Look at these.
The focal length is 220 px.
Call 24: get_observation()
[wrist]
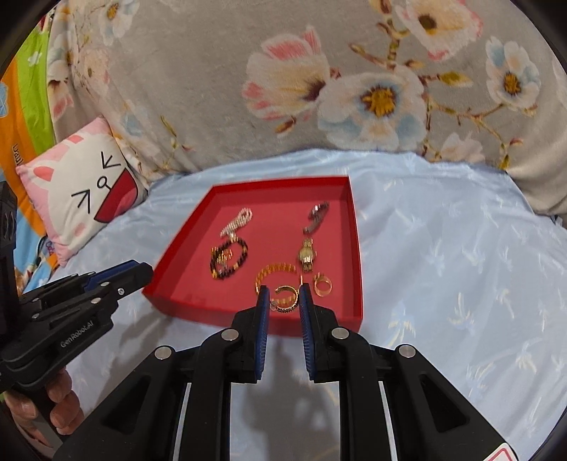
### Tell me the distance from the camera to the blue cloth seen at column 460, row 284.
20.2cm

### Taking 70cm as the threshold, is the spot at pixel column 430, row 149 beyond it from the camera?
no

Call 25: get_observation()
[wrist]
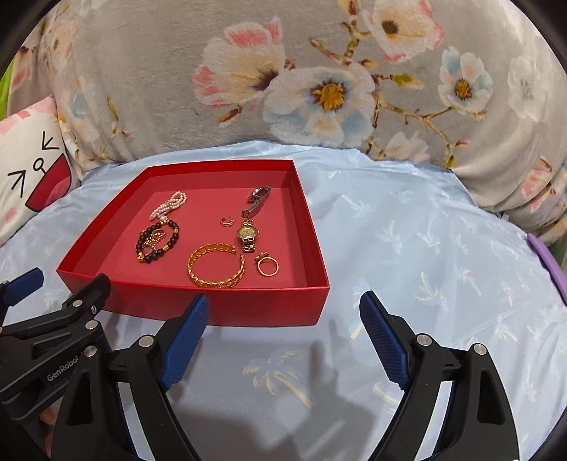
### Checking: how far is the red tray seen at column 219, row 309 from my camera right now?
14.0cm

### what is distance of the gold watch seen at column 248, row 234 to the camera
22.8cm

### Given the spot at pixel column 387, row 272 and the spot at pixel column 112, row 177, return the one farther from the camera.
the spot at pixel column 112, row 177

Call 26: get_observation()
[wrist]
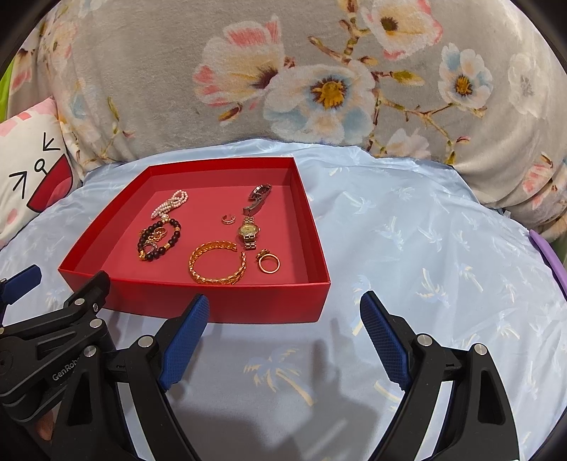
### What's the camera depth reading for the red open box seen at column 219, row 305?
14.0cm

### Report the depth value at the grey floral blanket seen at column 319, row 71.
30.9cm

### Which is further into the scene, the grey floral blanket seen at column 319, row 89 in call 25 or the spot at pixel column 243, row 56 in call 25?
the grey floral blanket seen at column 319, row 89 in call 25

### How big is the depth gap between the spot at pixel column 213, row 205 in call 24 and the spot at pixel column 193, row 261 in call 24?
7.0cm

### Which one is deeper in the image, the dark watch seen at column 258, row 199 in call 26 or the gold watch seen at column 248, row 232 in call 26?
the dark watch

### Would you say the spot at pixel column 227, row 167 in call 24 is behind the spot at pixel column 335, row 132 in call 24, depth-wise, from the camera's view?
yes

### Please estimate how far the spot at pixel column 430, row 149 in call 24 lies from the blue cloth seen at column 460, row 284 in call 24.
30.9cm

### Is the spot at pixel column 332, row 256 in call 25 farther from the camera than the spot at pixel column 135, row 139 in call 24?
no

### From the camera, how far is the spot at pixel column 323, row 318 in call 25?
16.8cm

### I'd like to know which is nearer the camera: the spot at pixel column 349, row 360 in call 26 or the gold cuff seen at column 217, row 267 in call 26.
the spot at pixel column 349, row 360 in call 26

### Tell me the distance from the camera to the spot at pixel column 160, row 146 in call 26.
41.5cm

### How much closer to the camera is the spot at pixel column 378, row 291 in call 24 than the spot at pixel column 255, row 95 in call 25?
12.6cm

